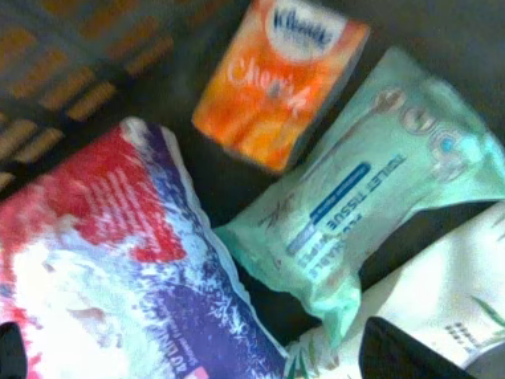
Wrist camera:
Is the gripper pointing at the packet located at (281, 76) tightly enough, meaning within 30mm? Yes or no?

no

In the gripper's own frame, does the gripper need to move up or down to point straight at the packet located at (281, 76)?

up

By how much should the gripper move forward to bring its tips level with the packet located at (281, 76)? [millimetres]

127mm

